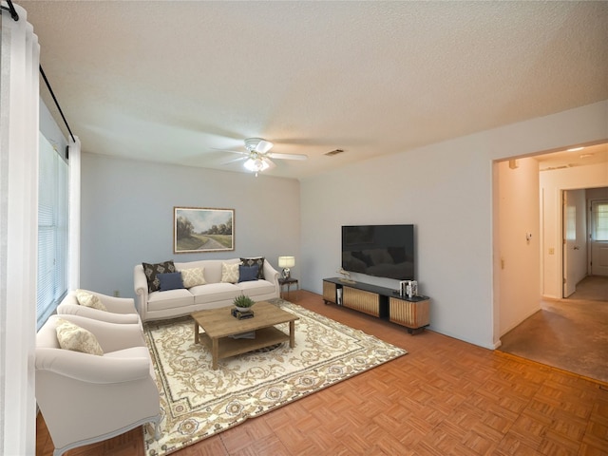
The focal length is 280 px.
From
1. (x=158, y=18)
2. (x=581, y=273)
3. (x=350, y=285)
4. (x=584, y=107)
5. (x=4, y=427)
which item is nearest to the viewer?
(x=4, y=427)

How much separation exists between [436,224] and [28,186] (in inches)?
162

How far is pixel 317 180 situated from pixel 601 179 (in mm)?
5014

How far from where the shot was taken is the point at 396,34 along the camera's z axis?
5.51 feet

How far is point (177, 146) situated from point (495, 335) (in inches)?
191

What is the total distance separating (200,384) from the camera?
8.53 feet

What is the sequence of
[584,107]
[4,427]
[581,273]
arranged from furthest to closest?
[581,273], [584,107], [4,427]

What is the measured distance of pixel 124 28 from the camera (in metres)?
1.64

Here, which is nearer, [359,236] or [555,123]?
[555,123]

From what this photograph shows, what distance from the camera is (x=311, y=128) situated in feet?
10.8

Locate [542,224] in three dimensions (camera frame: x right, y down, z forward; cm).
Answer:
(486, -7, 564)

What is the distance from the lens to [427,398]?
238 cm

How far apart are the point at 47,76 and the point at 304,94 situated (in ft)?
6.63

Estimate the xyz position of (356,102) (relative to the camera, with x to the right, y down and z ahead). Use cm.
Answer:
(49, -118, 260)

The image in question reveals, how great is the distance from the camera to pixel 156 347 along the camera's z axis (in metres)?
3.41

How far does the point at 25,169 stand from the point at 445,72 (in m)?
2.73

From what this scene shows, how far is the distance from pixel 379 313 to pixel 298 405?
2.29 metres

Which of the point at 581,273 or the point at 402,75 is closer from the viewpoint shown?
the point at 402,75

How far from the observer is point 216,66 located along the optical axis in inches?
79.8

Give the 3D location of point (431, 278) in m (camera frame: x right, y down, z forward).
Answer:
(1.83, 0.73, 3.98)

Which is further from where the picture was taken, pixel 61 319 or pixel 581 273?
pixel 581 273

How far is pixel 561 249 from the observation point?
5.41m

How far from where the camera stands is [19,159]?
1.39 m
